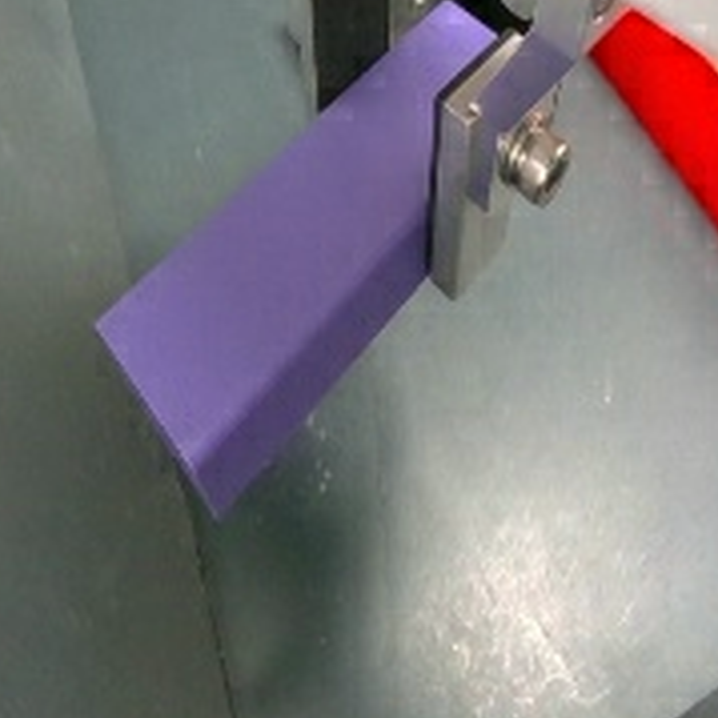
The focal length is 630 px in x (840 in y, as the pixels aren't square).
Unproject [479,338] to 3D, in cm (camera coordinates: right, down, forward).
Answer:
(5.3, -0.7, 27.7)

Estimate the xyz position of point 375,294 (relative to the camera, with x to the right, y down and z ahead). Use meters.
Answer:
(0.003, -0.010, 0.125)

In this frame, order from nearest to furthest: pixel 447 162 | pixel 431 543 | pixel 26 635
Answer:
pixel 447 162 < pixel 26 635 < pixel 431 543

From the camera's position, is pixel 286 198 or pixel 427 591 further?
pixel 427 591

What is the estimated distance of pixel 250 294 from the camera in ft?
0.39

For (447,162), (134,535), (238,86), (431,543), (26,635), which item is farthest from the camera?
(238,86)

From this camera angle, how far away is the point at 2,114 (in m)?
0.27

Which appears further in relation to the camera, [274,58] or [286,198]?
[274,58]

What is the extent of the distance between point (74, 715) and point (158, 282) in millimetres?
103

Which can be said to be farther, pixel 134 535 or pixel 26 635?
pixel 134 535

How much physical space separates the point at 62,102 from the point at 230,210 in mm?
234

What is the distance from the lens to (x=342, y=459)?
252 millimetres

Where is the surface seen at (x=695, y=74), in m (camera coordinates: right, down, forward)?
(0.164, -0.104, 0.293)

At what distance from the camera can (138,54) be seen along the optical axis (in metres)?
0.36

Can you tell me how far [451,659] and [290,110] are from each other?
228 millimetres

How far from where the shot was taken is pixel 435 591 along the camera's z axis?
230 millimetres

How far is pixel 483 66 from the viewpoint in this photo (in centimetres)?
10.8

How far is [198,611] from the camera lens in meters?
0.21

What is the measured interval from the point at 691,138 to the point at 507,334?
0.13 metres

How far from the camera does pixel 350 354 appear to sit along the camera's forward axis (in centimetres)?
13.0

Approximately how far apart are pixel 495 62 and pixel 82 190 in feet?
0.76

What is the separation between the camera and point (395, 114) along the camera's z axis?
0.440 ft

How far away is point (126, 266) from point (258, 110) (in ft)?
0.35
